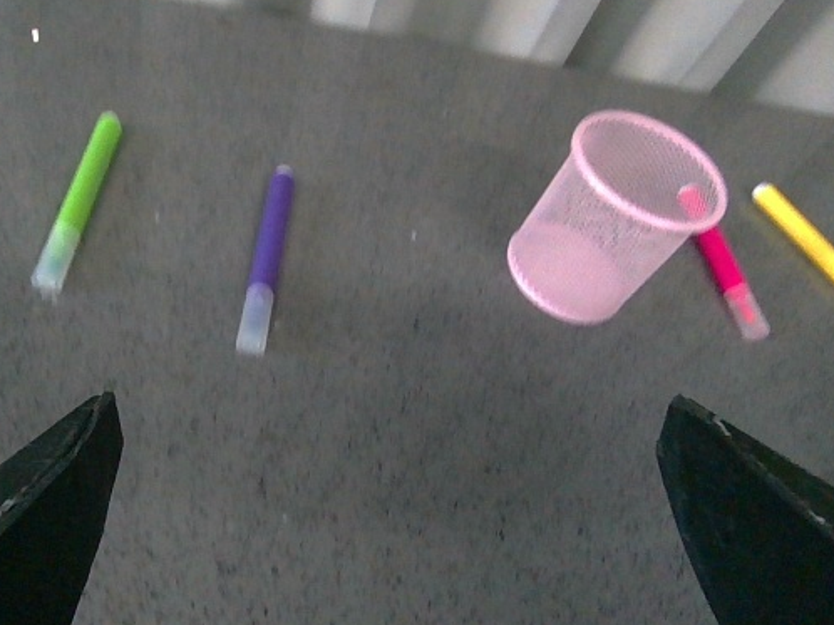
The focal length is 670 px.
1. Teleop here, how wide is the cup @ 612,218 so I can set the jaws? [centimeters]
About 8 cm, judging by the image.
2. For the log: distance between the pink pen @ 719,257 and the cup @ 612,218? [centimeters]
Close to 18 cm.
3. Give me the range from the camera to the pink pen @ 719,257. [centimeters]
Roughly 47 cm.
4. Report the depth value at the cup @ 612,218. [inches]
Around 14 in.
